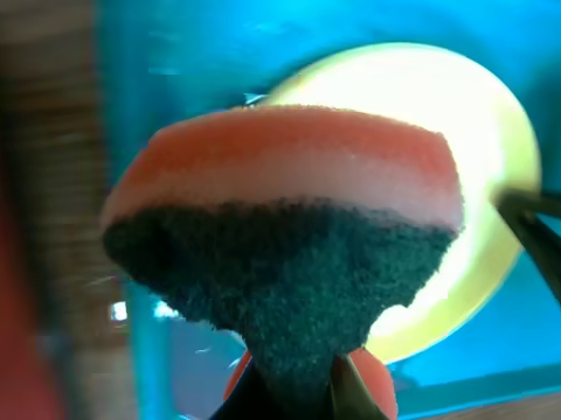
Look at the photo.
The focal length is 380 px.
Identify the one closer to the camera: point (x=429, y=333) or point (x=478, y=34).
A. point (x=429, y=333)
B. point (x=478, y=34)
B.
How far is point (x=194, y=76) from me, looking through this camera?
A. 6.7 inches
B. 24.6 inches
C. 12.8 inches
D. 3.5 inches
A.
For this image, is the camera closer to the plate near (x=491, y=140) or not, when compared with point (x=20, y=168)?
A. Yes
B. No
B.
Which of point (x=274, y=342) or point (x=84, y=49) is the shorter distance from the camera?
A. point (x=274, y=342)
B. point (x=84, y=49)
A.
What's the distance to point (x=528, y=201) from the camera position?
A. 3.7 inches
B. 7.9 inches
C. 16.6 inches
B.
Any idea how far the plate near (x=491, y=140) is from point (x=478, y=34)?
A. 2.2 inches
B. 1.4 inches
C. 3.6 inches
A.
If I drew a straight line from point (x=528, y=201) to point (x=84, y=49), how long would it be?
A. 14.1 inches
B. 22.3 inches
C. 5.7 inches
D. 9.0 inches
D.
